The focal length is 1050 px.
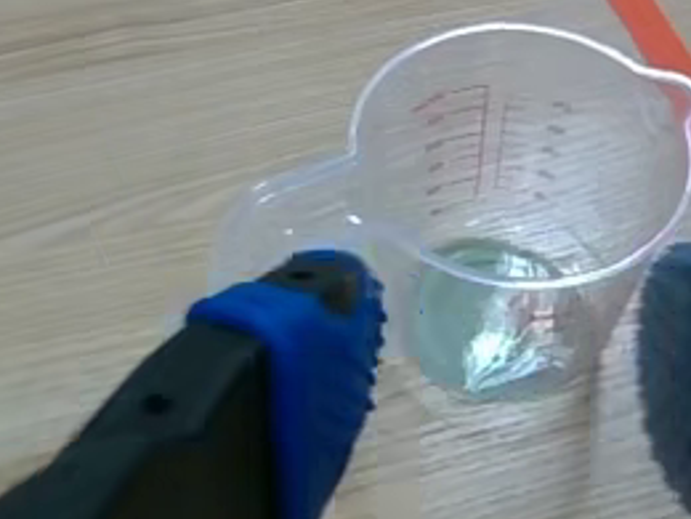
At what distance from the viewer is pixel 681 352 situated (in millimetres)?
134

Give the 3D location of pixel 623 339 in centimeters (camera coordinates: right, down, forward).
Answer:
(9.2, 2.6, 34.1)

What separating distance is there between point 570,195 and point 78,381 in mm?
168

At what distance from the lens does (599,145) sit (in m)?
0.316

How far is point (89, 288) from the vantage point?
1.170 feet

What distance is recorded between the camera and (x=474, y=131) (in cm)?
32.7

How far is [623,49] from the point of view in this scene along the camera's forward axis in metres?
0.422

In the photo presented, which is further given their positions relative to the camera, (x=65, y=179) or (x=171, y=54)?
(x=171, y=54)

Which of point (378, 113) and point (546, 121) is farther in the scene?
point (546, 121)

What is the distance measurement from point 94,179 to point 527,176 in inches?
6.12

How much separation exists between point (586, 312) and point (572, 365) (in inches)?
1.66

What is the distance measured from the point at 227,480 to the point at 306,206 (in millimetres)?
177

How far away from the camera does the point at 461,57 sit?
1.010ft

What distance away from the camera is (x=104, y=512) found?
0.086 m

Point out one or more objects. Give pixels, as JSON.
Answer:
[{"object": "clear cup", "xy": [516, 203]}]

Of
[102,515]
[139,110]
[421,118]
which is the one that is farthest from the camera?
[139,110]

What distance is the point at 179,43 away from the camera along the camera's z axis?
0.424m

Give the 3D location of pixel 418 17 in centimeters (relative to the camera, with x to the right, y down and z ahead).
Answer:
(3.1, -10.1, 43.3)
